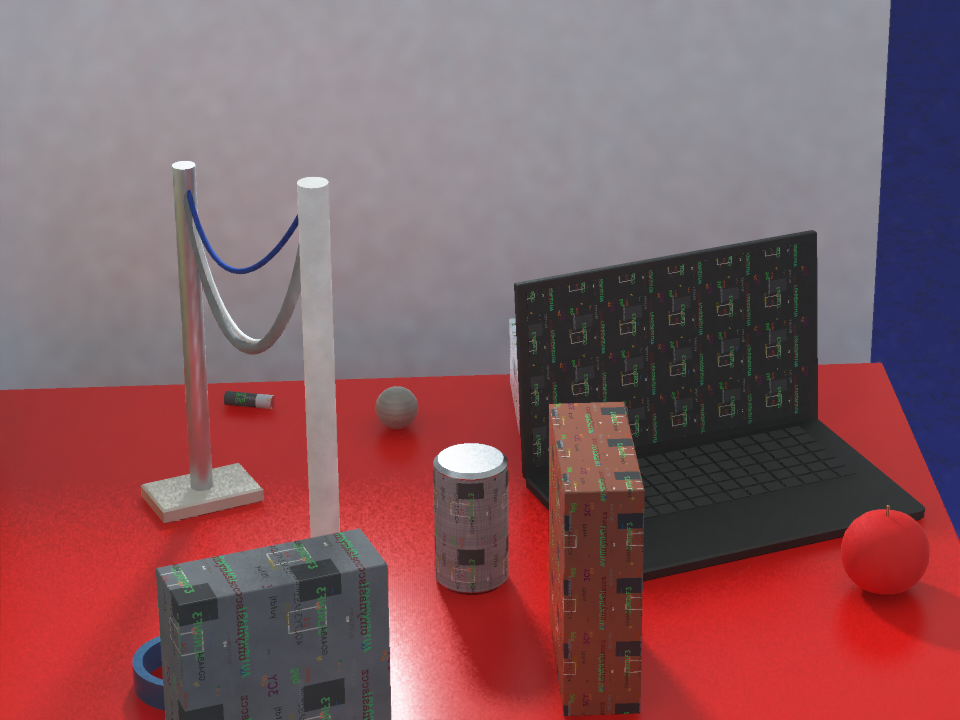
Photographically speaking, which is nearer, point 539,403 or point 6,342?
point 539,403

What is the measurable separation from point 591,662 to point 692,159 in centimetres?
80.5

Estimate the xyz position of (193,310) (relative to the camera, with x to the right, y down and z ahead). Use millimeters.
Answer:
(-263, -45, 2562)

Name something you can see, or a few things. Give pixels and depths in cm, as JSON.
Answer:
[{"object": "battery", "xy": [249, 400], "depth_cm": 283.0}, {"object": "can", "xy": [471, 518], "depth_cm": 245.1}]

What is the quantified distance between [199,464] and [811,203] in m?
0.748

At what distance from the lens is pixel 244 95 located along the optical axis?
287.6 cm

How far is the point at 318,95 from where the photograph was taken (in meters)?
2.880

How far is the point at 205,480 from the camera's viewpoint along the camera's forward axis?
8.654 feet

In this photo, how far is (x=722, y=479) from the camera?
2.658 m

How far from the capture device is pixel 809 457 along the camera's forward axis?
2.698 metres

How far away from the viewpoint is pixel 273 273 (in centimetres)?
296.2

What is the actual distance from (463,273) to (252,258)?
224 mm

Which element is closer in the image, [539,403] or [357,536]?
[357,536]

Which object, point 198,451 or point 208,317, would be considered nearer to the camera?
point 198,451

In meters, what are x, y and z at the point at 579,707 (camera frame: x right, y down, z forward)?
(0.082, 0.286, 2.302)

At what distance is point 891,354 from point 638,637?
2501 mm

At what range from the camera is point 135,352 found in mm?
2992

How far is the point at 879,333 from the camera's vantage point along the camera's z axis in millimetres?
4779
